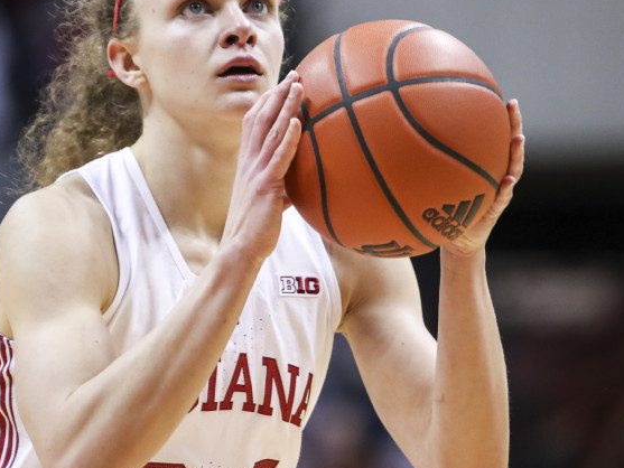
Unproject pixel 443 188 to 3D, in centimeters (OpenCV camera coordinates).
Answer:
(22, -8, 558)

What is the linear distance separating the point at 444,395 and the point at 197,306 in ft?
3.18

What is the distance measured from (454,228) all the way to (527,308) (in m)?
29.9

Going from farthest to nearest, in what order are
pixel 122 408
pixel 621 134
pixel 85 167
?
pixel 621 134, pixel 85 167, pixel 122 408

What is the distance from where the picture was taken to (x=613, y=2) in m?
26.0

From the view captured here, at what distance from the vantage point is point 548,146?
27080 mm

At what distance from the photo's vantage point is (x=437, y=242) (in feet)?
18.7

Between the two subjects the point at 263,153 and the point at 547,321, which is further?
the point at 547,321

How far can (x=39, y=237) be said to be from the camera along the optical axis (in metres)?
5.69

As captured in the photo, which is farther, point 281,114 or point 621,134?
point 621,134

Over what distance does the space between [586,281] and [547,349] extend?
2458mm

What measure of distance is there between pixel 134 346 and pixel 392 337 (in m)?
1.33

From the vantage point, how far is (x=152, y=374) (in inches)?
204

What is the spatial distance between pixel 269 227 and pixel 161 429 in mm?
376

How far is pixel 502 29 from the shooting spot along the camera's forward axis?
26.8 m

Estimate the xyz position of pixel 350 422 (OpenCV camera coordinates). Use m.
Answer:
(0.24, 1.20, 21.32)

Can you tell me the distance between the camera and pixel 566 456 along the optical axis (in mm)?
26458

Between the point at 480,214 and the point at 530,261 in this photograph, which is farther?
the point at 530,261

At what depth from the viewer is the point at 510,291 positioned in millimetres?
35417

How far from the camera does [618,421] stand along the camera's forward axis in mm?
28495

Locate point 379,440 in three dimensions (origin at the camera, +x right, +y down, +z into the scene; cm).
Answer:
(49, 149, 2416)

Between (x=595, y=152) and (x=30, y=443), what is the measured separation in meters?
21.4

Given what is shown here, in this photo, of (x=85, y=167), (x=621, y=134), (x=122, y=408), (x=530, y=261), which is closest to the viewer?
(x=122, y=408)
